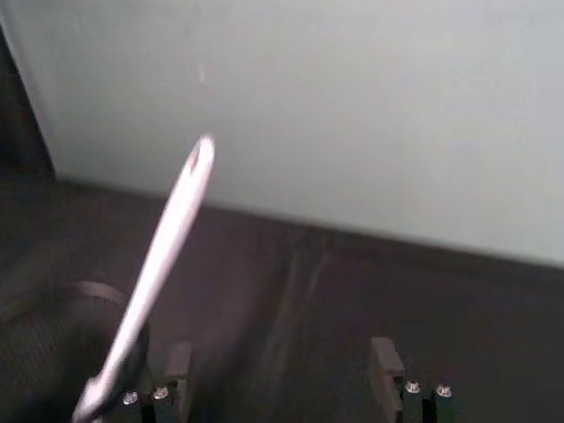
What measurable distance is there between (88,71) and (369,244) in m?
0.652

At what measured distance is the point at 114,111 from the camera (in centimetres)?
81.7

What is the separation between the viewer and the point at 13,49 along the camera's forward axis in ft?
2.632

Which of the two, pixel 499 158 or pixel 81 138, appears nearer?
pixel 499 158

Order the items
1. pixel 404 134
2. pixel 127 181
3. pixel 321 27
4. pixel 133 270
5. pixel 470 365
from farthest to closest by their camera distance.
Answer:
pixel 127 181
pixel 404 134
pixel 321 27
pixel 133 270
pixel 470 365

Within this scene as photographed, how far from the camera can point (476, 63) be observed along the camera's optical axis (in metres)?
0.588

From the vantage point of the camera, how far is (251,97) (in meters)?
0.714

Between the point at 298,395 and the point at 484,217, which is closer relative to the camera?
the point at 298,395

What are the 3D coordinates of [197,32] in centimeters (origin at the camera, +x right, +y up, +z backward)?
(-13.6, 28.6, -67.8)

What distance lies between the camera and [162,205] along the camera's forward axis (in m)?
0.461

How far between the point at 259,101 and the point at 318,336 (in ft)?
1.575

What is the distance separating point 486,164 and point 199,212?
1.481 feet

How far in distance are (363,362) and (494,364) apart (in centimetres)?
8.5

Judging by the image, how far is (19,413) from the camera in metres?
0.218

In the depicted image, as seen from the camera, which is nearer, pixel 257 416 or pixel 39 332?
pixel 39 332

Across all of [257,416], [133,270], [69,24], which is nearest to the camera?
[257,416]

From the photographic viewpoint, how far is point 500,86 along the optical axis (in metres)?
0.596

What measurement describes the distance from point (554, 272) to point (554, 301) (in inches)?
1.24

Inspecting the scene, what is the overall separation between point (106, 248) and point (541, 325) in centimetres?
36.7

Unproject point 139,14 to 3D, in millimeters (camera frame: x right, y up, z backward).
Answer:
(-235, 324, -689)

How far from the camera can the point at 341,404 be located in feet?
0.937

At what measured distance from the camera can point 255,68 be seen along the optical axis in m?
0.684

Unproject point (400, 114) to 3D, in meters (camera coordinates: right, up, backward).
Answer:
(0.176, 0.145, -0.660)
